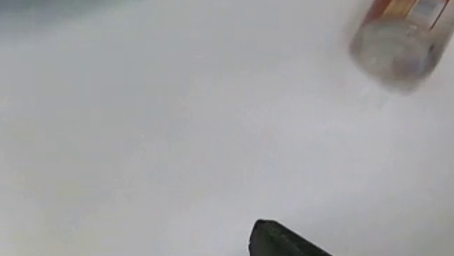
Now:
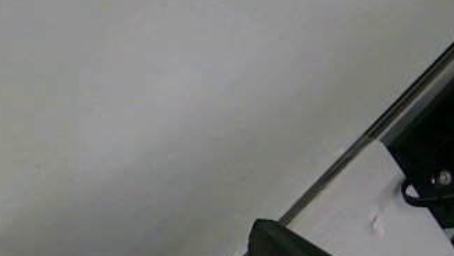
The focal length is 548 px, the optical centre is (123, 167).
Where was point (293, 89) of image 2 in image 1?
[422, 215]
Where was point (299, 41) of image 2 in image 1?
[432, 172]
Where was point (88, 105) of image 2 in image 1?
[239, 201]
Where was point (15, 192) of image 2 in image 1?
out of view
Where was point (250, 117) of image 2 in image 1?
[379, 233]
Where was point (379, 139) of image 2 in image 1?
out of view
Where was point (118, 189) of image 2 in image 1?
out of view
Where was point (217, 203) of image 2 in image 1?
out of view
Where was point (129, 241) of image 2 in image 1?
out of view
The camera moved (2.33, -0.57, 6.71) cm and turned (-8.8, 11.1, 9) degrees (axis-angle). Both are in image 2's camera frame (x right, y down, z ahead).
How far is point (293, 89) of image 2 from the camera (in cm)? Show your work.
In image 1: (422, 215)
Lens distortion: small
Corrected for the turn = (422, 215) rotated by (8.8, -11.1, -9) degrees = (294, 94)
Disparity in y = 94 - 89 = 5 px, too small to triangulate
Estimated depth ≈ 35.2 cm
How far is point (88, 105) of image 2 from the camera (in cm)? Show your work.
In image 1: (239, 201)
Lens distortion: small
Corrected for the turn = (239, 201) rotated by (8.8, -11.1, -9) degrees = (129, 107)
Disparity in x = 129 - 88 = 41 px
Pixels from centre = 129 - 123 = 6 px
Depth = (focal length · move right - pixels from centre · move ahead) / disparity = (548 · 2.33 - 6 · 6.71) / 41 = (1276.84 - 40.26) / 41 = 1236.58 / 41 = 30.2 cm
